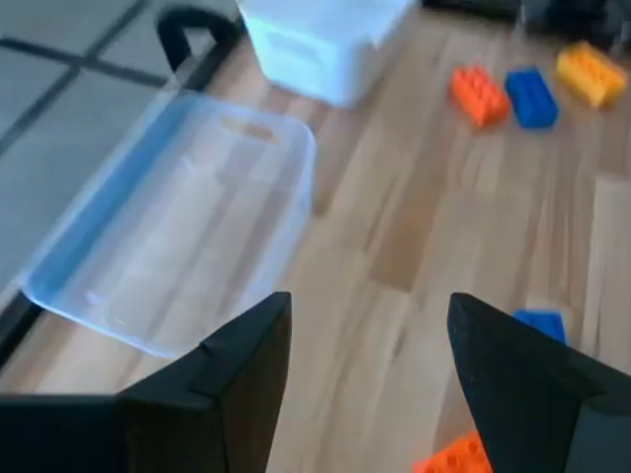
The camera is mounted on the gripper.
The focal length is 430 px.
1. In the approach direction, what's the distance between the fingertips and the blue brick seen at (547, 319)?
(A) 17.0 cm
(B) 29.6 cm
A
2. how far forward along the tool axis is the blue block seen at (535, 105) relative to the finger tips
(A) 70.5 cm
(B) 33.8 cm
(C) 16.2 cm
B
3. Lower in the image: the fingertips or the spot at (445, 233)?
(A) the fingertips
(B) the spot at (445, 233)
A
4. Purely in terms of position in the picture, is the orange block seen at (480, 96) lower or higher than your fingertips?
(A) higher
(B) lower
A
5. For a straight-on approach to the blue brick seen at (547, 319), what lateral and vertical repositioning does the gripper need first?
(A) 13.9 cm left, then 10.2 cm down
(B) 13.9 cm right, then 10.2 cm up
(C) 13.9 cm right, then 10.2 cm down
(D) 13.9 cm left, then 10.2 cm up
C
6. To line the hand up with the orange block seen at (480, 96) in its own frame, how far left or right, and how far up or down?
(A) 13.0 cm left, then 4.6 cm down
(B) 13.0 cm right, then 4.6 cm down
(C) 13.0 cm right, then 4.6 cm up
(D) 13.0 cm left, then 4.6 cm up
C
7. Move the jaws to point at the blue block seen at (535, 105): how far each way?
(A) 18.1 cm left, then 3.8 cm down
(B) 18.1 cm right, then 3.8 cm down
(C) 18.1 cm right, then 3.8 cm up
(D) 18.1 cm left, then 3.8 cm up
C
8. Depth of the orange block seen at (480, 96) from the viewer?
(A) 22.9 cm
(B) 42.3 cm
B
